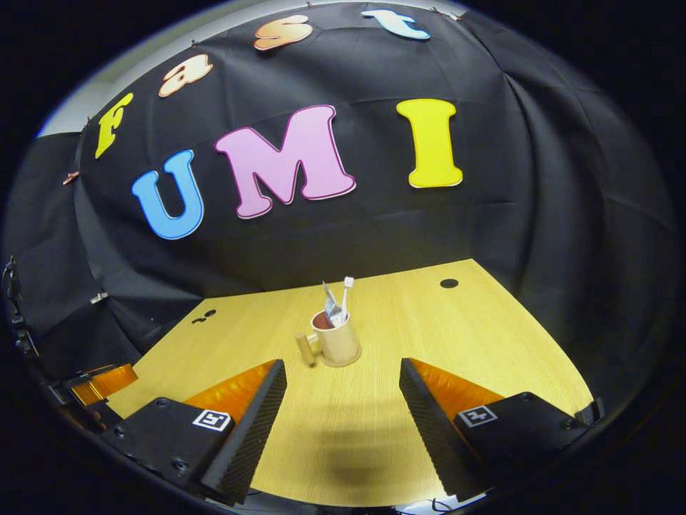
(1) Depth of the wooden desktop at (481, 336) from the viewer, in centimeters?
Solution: It's about 38.0 cm away.
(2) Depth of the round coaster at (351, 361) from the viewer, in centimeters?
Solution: It's about 41.3 cm away.
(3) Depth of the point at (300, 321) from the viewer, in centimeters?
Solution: It's about 60.2 cm away.
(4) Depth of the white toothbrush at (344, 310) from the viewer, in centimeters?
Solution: It's about 42.6 cm away.
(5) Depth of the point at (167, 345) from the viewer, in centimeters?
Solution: It's about 55.9 cm away.
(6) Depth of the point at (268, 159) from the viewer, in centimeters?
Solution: It's about 56.5 cm away.
